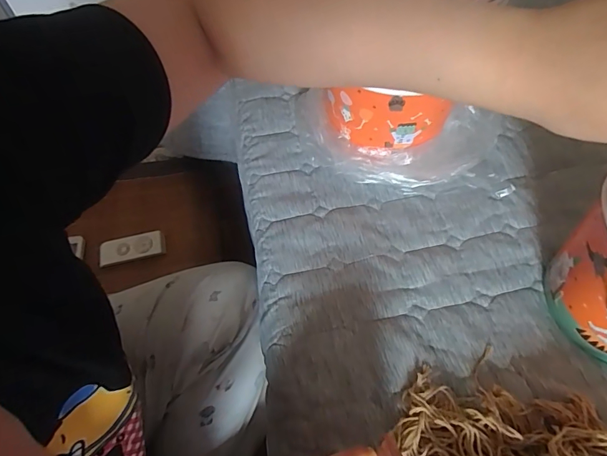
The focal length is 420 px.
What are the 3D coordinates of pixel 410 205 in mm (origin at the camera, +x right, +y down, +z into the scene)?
(118, -25, 461)

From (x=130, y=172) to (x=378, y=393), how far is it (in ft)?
2.491

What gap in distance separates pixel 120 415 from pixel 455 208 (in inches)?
14.85

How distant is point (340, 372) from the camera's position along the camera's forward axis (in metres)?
0.368

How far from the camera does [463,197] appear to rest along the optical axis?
1.525 feet

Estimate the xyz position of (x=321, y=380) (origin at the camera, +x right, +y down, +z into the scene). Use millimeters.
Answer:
(16, 132, 363)

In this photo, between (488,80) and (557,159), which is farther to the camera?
(557,159)

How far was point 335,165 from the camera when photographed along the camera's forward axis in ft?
1.526

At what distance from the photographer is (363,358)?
0.375 m

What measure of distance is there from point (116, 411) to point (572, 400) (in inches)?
14.52

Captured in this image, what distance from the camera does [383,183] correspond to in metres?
0.474

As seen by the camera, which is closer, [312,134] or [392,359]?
[392,359]

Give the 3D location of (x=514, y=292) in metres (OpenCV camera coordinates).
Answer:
(0.206, 0.062, 0.407)

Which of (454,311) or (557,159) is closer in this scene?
(454,311)

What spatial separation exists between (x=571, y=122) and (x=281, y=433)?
311 mm

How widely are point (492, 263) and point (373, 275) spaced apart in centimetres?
12.1

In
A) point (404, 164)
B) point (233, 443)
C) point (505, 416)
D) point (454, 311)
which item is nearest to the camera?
point (505, 416)

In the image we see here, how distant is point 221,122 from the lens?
2.531 feet

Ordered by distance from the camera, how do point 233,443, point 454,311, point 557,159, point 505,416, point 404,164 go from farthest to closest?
1. point 233,443
2. point 557,159
3. point 404,164
4. point 454,311
5. point 505,416

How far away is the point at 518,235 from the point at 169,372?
1.495 ft

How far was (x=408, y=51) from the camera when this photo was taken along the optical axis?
25.0cm

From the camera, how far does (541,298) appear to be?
1.327ft

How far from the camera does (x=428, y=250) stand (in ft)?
1.425
